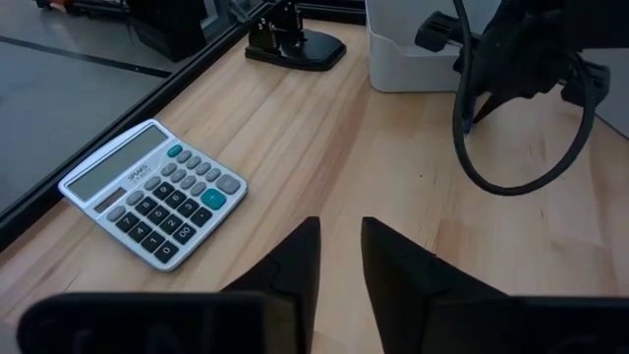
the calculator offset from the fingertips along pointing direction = 19.8 centimetres
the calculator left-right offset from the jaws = Left 17.4 centimetres
